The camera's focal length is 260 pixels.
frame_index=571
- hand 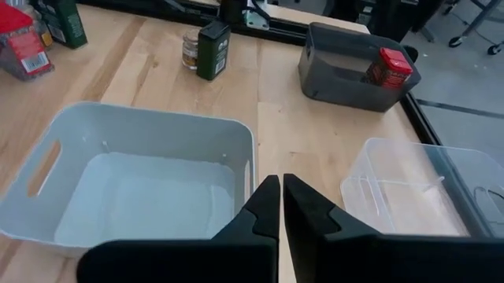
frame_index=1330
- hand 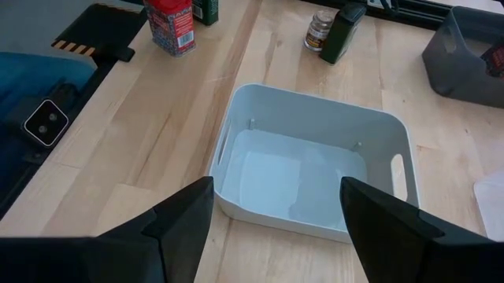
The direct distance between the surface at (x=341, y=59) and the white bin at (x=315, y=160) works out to 21.7 cm.
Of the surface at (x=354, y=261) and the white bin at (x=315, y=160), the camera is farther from the white bin at (x=315, y=160).
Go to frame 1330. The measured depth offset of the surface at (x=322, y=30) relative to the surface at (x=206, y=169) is 10.6 cm.
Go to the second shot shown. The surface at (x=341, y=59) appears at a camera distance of 44.6 cm.
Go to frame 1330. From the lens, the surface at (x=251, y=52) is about 42.9 cm away.
